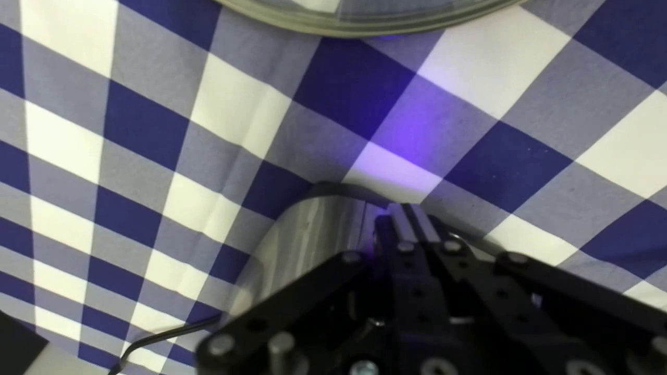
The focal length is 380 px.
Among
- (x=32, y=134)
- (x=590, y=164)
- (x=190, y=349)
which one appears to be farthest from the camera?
(x=190, y=349)

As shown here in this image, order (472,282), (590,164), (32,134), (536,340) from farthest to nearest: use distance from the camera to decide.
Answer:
(32,134) > (590,164) > (472,282) > (536,340)

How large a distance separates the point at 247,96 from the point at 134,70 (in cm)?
5.8

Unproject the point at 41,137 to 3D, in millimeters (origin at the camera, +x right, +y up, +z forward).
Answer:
(-173, 30, 227)

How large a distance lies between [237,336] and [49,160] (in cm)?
22.1

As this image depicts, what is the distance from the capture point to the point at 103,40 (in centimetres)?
18.3

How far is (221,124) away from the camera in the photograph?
7.90 inches

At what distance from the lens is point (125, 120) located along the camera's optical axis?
0.209m

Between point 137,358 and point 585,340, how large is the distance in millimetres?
411

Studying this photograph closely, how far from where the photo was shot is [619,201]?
0.617 feet

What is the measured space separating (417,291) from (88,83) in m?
0.197

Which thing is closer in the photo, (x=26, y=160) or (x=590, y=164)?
(x=590, y=164)

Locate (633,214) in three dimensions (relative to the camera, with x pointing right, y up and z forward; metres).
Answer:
(0.150, -0.013, 0.191)

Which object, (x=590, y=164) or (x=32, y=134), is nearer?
(x=590, y=164)

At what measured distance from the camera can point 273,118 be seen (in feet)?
0.634

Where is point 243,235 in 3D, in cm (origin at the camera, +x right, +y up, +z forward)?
(-5.9, -3.1, 25.0)

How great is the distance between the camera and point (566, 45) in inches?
5.96

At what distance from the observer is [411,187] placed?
204 mm

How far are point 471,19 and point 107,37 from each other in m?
0.164

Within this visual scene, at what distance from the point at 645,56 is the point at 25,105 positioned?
0.300 m

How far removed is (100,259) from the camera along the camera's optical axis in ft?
0.961

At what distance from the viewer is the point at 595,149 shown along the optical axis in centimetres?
17.5
